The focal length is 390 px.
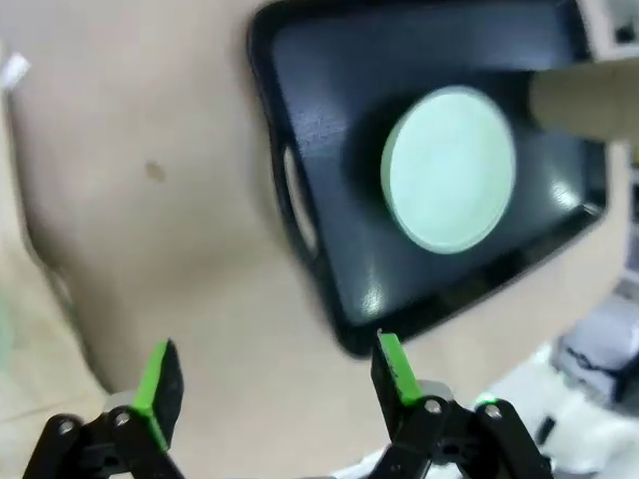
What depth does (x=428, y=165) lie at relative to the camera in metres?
0.262

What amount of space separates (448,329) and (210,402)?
0.243 metres

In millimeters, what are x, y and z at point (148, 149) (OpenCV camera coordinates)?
(-119, -63, 250)

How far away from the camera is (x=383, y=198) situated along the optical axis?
0.317 meters

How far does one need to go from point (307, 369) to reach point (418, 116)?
23.0cm

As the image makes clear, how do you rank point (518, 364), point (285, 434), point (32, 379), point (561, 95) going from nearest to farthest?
point (32, 379) → point (561, 95) → point (285, 434) → point (518, 364)

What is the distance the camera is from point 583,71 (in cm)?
27.3

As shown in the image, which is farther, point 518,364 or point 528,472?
point 518,364

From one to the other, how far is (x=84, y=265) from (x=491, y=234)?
0.366 metres

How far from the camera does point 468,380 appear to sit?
41.6cm

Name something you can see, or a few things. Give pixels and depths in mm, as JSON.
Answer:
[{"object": "glossy black plastic tray", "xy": [323, 114], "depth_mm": 284}]

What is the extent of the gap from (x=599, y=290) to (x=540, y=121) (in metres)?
0.313

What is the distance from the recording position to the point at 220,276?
290 mm

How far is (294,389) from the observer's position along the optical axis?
1.106 ft

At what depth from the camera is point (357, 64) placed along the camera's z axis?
0.929 ft

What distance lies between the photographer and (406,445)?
0.290 ft

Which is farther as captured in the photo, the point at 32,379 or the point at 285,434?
the point at 285,434

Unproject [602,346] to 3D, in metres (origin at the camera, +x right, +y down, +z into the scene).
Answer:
(1.459, 0.547, 1.586)
